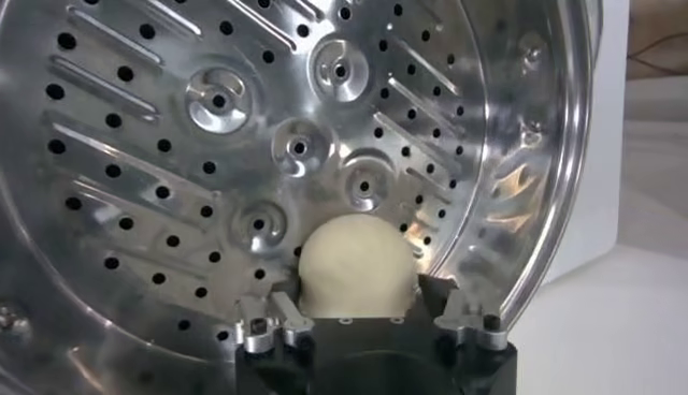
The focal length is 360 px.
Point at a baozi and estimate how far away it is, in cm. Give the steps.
Pixel: (355, 266)
Edges: (299, 265), (416, 268)
Apparent size = sqrt((416 - 299)^2 + (268 - 265)^2) = 117 px
Physical size: about 7.7 cm
Distance from the camera = focal length * physical size / apparent size = 360 * 7.7 / 117 = 23.7 cm
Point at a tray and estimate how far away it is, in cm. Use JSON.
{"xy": [215, 161], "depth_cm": 19.5}
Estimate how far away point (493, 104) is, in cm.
23.7
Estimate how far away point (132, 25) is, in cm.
16.6
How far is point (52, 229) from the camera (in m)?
0.170
